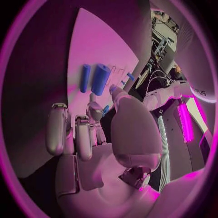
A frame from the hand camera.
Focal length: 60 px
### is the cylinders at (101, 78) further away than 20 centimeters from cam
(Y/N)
N

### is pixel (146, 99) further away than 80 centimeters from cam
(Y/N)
N

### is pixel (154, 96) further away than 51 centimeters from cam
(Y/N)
N

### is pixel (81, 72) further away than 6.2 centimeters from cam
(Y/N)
Y

